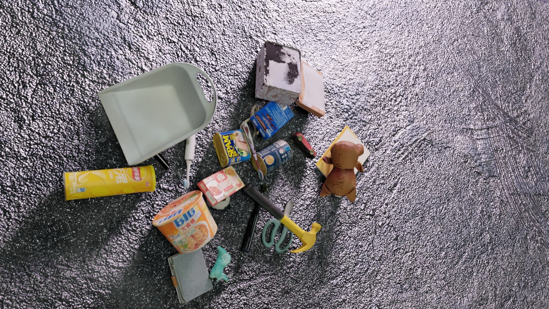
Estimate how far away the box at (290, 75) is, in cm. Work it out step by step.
Opposite edges: (266, 41), (323, 115)
Real size parallel to the image plane ~ 30.4 cm
Size in pixels = sqrt((323 - 266)**2 + (115 - 41)**2) = 93 px
Focal length ~ 390 px
Depth = focal length * real size / size in pixels = 390 * 30.4 / 93 = 127.5 cm
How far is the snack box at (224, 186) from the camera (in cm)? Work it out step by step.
Opposite edges: (204, 195), (237, 173)
Real size parallel to the image plane ~ 11.1 cm
Size in pixels = sqrt((237 - 204)**2 + (195 - 173)**2) = 40 px
Depth = focal length * real size / size in pixels = 390 * 11.1 / 40 = 108.2 cm
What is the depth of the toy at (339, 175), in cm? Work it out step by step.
Opposite edges: (350, 141), (350, 201)
Real size parallel to the image plane ~ 20.1 cm
Size in pixels = 201 - 141 = 60 px
Depth = focal length * real size / size in pixels = 390 * 20.1 / 60 = 130.7 cm
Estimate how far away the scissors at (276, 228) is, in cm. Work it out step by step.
Opposite edges: (285, 204), (286, 250)
Real size parallel to the image plane ~ 14.6 cm
Size in pixels = sqrt((286 - 285)**2 + (250 - 204)**2) = 46 px
Depth = focal length * real size / size in pixels = 390 * 14.6 / 46 = 123.8 cm
